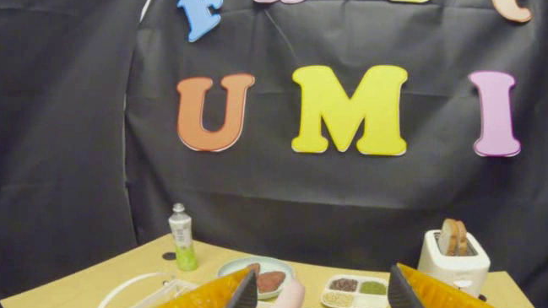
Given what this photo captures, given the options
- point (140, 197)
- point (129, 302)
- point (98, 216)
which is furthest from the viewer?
point (140, 197)

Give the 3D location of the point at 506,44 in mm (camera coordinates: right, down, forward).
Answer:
(710, -429, 557)

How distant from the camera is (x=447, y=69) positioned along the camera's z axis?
2.124 feet

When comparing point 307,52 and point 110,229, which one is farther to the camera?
point 110,229

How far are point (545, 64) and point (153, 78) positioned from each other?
1417 mm

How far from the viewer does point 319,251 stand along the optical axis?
79.7 cm

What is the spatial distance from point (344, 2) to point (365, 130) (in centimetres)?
50.3

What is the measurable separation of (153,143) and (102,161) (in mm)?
236

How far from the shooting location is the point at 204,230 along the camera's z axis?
37.04 inches

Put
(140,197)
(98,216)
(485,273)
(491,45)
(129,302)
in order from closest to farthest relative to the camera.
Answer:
(485,273) < (129,302) < (491,45) < (98,216) < (140,197)

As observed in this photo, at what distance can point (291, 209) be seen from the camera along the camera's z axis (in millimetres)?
824

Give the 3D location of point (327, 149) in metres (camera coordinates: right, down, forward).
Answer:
(0.153, -0.014, 0.780)

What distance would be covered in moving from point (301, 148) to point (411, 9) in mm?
633

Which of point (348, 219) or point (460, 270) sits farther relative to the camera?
point (348, 219)

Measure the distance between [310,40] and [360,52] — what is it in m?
0.164

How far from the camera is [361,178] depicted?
749 millimetres

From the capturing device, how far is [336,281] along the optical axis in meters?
0.597

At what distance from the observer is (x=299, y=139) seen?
0.809 meters

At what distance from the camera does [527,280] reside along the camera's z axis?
1.733ft

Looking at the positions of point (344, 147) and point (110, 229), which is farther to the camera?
point (110, 229)

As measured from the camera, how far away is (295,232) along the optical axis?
0.823 m

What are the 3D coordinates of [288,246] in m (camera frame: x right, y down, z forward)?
(0.037, 0.342, 0.833)

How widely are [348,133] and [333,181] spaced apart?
0.164m
